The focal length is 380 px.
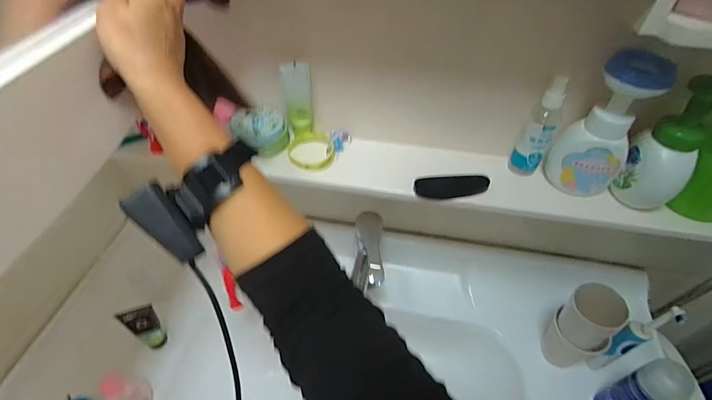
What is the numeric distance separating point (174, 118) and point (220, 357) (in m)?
0.497

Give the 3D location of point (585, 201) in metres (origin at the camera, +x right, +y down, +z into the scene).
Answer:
(0.288, 0.002, 0.473)

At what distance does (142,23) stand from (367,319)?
28.0cm

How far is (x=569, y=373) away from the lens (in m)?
0.641

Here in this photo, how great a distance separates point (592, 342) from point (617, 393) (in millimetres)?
85

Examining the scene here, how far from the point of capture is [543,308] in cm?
69.7

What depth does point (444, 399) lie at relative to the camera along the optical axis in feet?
0.847

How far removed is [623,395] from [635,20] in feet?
1.566

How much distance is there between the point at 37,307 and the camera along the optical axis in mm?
622

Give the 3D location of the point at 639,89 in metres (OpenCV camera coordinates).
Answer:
(0.291, -0.114, 0.387)

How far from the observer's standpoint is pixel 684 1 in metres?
0.307

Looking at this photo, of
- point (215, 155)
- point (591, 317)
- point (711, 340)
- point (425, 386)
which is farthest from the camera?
point (711, 340)

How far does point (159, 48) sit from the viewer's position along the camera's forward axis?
0.289m

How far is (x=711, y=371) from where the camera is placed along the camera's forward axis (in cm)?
86.5

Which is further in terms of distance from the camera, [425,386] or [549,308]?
[549,308]

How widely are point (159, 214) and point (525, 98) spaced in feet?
1.401

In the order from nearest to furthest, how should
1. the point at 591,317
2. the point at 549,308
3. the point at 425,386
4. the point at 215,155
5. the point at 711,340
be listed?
1. the point at 425,386
2. the point at 215,155
3. the point at 591,317
4. the point at 549,308
5. the point at 711,340

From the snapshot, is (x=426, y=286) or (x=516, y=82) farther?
(x=426, y=286)

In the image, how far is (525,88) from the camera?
466 mm

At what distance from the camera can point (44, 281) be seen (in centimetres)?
62.8

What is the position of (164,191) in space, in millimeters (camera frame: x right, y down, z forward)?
(-153, -7, 300)

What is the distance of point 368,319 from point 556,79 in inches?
13.63

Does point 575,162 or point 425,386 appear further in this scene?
point 575,162
